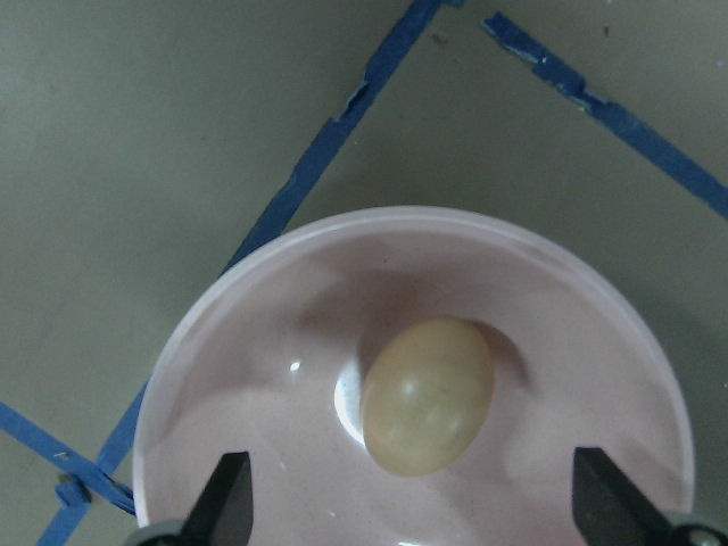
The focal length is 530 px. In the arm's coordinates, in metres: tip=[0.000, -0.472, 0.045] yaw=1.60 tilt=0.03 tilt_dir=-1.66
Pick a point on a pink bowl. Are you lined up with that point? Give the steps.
Pink bowl: pixel (258, 372)
Going straight down, the gripper lands at: (405, 443)
Offset right in the image ≈ -0.050 m
Offset up in the image ≈ 0.022 m
Image right, in the arm's axes = (cos(yaw), sin(yaw)) = (cos(1.60), sin(1.60)) = (-0.029, 1.000)
Image up, in the arm's axes = (-sin(yaw), cos(yaw)) = (-1.000, -0.029)
Move = offset right × image right + offset up × image up = -0.050 × (-0.029, 1.000) + 0.022 × (-1.000, -0.029) = (-0.021, -0.051) m
Goal = tip + move = (0.000, -0.472) + (-0.021, -0.051) = (-0.021, -0.523) m
Distance to move = √((-0.021)² + (-0.051)²) = 0.055 m
Lined up (within 0.02 m)? 0.055 ≥ 0.02, so no
